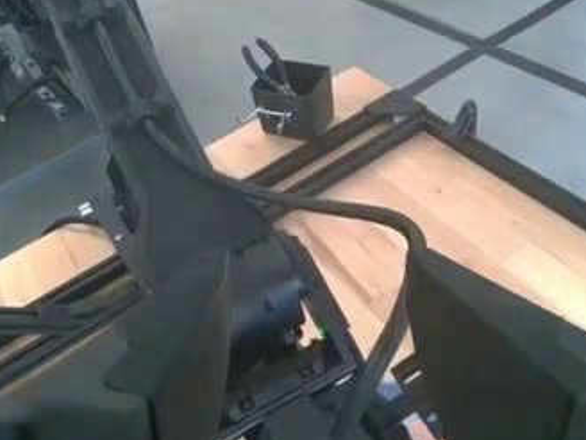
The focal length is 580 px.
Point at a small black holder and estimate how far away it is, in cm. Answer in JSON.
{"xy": [295, 115], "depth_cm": 79.1}
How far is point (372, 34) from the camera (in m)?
2.741
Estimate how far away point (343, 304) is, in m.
0.620
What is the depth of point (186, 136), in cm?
29.2
